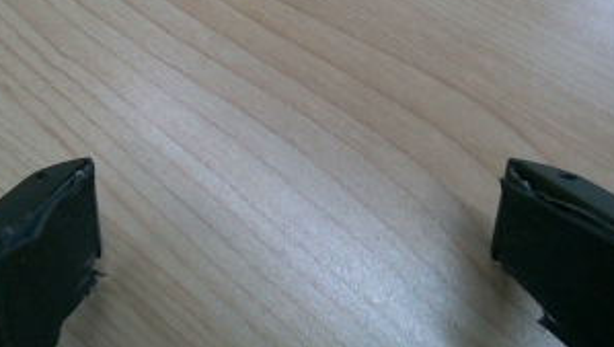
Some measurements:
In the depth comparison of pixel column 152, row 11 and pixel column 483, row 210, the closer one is pixel column 483, row 210.
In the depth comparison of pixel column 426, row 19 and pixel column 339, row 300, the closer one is pixel column 339, row 300.
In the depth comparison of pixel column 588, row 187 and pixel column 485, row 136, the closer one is pixel column 588, row 187.
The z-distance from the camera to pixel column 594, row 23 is 14 cm.
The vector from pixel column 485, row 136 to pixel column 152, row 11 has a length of 10 cm.
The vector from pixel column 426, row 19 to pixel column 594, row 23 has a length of 5 cm.
